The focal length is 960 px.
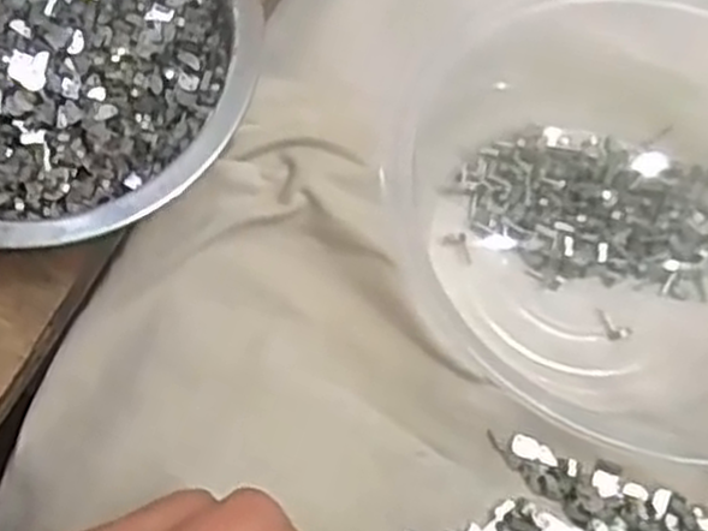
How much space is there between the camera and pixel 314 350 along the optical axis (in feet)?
0.93

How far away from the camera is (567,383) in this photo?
0.976ft

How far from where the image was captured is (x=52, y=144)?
0.24 metres

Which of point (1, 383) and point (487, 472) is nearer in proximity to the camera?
point (1, 383)

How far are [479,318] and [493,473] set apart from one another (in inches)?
1.78

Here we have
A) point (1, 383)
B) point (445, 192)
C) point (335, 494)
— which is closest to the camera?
point (1, 383)

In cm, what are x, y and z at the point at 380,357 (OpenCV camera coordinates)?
(0.6, 2.7, 28.9)

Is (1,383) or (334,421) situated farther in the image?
(334,421)

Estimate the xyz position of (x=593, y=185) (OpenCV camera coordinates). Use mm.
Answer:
(70, -25, 317)

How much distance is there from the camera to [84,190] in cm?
24.8

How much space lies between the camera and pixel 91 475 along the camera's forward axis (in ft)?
0.90

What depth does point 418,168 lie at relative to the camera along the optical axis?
306 mm

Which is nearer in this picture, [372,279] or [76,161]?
[76,161]

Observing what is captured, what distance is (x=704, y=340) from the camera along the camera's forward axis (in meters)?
0.30

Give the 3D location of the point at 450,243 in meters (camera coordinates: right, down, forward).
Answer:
(0.027, -0.007, 0.305)

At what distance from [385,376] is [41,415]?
0.11 meters

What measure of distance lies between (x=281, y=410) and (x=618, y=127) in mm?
140

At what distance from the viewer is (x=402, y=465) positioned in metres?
0.28

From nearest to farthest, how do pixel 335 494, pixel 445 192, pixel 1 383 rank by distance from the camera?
pixel 1 383 → pixel 335 494 → pixel 445 192

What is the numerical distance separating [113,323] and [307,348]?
0.06 metres

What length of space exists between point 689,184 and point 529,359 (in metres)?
0.08

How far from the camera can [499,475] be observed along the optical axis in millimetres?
282

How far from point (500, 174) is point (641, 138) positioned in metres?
0.04
